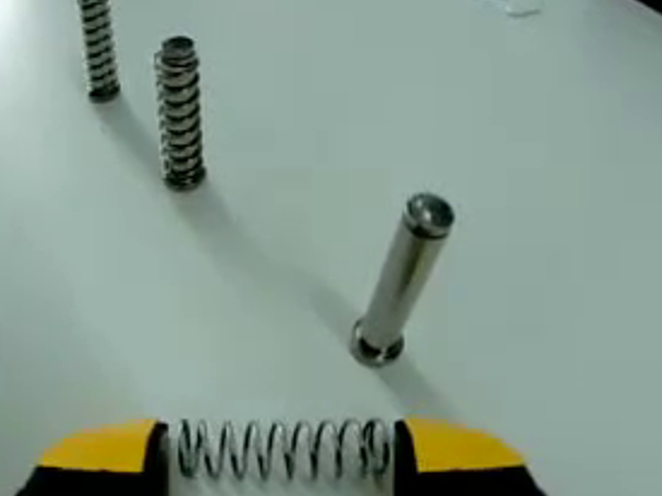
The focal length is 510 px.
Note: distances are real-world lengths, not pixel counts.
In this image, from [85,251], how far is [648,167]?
0.918 ft

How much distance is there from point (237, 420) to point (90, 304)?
5.9 cm

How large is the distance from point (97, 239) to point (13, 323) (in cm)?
4.3

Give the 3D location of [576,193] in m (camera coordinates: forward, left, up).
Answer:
(0.217, -0.115, 0.022)

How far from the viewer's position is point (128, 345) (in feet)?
0.455

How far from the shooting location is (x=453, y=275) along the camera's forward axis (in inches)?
6.88

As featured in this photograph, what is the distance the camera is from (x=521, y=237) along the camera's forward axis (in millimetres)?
192

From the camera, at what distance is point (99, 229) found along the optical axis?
165 mm

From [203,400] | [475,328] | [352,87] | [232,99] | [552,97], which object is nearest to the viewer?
[203,400]

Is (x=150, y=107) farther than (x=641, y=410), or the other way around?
(x=150, y=107)

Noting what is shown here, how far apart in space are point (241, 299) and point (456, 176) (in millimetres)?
109

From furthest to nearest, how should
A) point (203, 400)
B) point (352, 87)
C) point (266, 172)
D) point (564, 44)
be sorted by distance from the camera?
point (564, 44) → point (352, 87) → point (266, 172) → point (203, 400)

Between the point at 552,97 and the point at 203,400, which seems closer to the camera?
the point at 203,400

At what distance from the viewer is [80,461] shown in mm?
85

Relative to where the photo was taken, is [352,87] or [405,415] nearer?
[405,415]

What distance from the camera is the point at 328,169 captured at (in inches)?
7.98

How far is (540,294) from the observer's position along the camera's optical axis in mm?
174

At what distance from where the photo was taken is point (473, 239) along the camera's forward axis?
0.188 meters

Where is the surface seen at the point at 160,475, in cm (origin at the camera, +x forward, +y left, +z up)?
(9.2, 3.3, -4.7)

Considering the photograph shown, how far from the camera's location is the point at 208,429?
0.126 meters

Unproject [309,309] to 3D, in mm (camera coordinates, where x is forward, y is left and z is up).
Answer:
(157, 7, -19)

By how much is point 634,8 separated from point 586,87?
32.4 cm

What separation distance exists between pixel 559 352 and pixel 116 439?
0.137 meters
